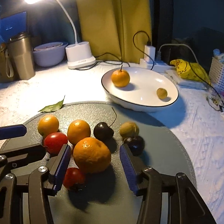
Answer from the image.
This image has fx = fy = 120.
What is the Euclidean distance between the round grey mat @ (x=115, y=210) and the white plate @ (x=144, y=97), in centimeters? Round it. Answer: 22 centimetres
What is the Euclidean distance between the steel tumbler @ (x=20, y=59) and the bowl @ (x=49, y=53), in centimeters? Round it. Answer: 11 centimetres
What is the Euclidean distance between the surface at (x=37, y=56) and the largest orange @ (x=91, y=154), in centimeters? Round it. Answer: 40 centimetres
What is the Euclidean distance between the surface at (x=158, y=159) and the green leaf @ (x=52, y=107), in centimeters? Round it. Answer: 21 centimetres
